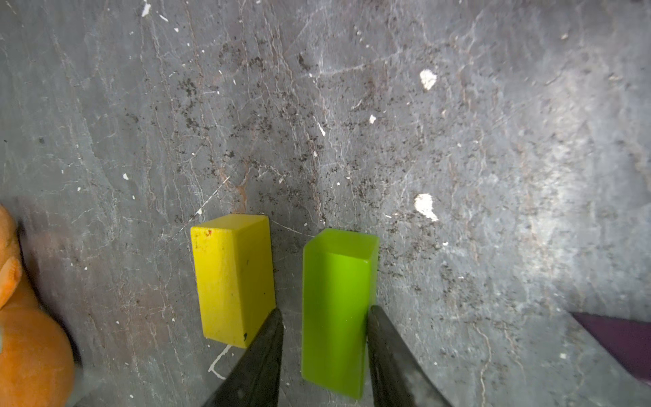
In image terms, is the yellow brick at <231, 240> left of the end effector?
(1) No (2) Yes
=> 2
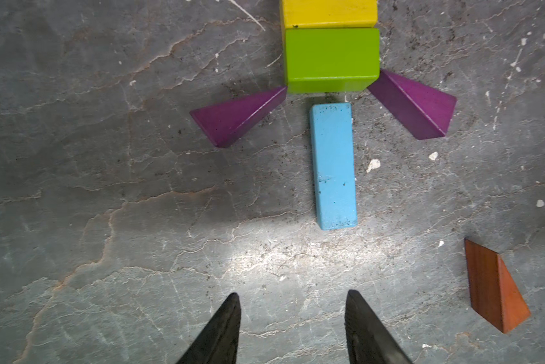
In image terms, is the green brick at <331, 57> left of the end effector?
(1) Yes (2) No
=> 2
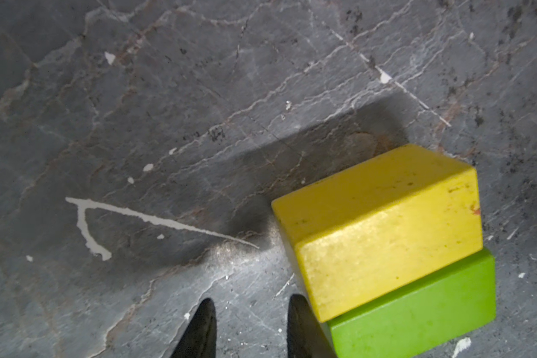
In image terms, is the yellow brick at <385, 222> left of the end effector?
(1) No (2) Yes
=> 1
